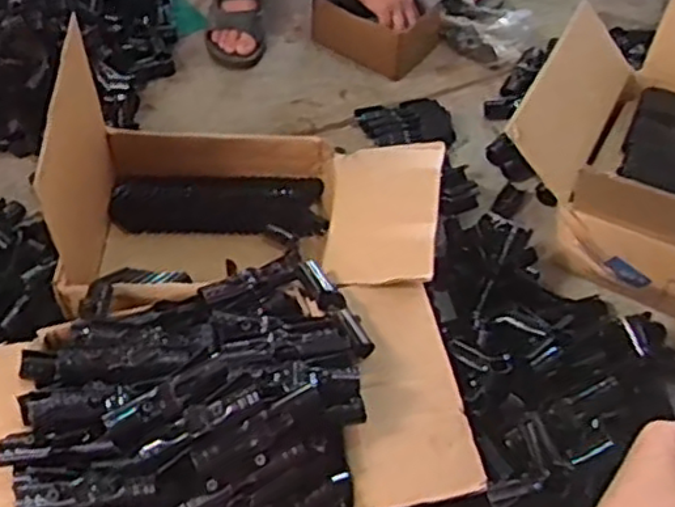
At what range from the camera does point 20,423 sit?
817mm

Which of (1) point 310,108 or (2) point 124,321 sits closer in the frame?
(2) point 124,321

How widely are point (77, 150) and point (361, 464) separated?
0.479 meters

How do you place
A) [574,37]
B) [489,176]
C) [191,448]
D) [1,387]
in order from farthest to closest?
[489,176]
[574,37]
[1,387]
[191,448]

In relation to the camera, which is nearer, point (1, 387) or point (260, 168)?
point (1, 387)

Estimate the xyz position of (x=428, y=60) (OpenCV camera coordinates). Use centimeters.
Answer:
(15.7, -33.4, 138.2)

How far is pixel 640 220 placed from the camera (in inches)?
38.98

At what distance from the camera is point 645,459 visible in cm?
45.9

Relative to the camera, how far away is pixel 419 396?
2.849 ft

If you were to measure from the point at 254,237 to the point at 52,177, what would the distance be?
36.0 centimetres

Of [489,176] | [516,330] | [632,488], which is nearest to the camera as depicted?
[632,488]

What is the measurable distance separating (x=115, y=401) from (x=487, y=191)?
0.692 meters

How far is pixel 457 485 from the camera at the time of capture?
0.818 m

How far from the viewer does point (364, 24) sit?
1.332m

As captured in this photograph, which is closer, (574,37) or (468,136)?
(574,37)

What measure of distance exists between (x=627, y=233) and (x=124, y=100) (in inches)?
30.21

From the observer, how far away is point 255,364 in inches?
31.72

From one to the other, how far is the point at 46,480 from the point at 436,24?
3.178ft

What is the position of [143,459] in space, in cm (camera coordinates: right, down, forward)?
(-18.4, 19.4, 76.8)

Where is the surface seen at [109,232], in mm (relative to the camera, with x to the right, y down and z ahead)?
(-331, -31, 1154)

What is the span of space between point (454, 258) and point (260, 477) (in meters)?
0.465

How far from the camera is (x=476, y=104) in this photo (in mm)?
1329

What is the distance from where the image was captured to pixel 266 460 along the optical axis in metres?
0.763
